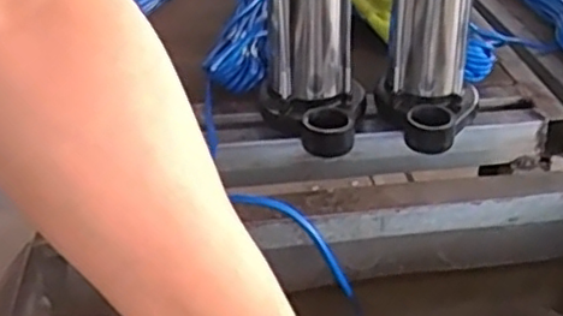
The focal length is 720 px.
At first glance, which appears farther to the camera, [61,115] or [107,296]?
[107,296]

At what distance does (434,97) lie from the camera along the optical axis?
810 millimetres

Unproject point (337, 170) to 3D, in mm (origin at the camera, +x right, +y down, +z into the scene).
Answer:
(66, 13, 839)

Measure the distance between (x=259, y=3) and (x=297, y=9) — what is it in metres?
0.343

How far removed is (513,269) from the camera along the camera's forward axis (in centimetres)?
78.3

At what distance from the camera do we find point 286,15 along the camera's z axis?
780mm

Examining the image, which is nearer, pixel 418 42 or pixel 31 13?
pixel 31 13

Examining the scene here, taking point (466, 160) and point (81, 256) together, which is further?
point (466, 160)

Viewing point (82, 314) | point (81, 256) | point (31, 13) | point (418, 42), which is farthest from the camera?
point (418, 42)

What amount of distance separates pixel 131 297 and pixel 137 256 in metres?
0.026

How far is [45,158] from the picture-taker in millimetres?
361

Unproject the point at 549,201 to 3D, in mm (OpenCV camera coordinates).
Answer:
(280, 46, 729)

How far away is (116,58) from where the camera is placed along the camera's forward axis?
1.193 feet

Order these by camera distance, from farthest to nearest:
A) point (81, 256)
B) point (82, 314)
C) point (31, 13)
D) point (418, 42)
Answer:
point (418, 42) > point (82, 314) > point (81, 256) > point (31, 13)

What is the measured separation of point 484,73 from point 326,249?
1.194 feet

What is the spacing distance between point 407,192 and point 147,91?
41.2cm

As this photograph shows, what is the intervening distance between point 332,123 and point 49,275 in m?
0.309

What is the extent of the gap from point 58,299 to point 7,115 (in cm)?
39.2

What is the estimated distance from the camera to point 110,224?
371 millimetres

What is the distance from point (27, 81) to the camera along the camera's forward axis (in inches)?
13.96

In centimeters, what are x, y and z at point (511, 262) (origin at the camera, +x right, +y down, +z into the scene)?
(25.3, 11.6, 77.6)

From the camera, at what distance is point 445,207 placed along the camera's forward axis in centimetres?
71.8

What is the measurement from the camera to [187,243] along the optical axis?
1.245ft
